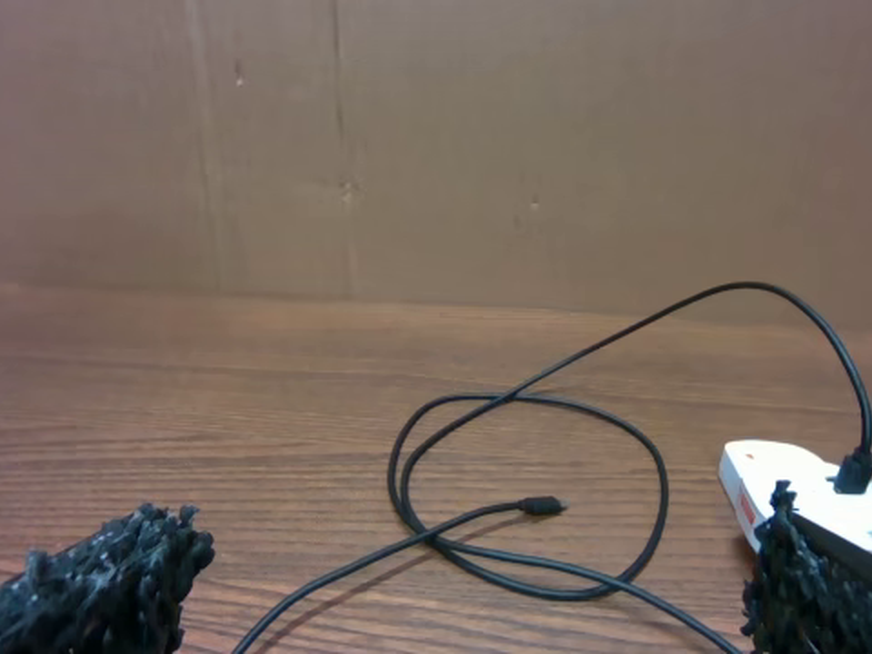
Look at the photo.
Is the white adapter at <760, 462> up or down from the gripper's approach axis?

down

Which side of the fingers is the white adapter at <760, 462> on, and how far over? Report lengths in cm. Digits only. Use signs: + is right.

+17.2

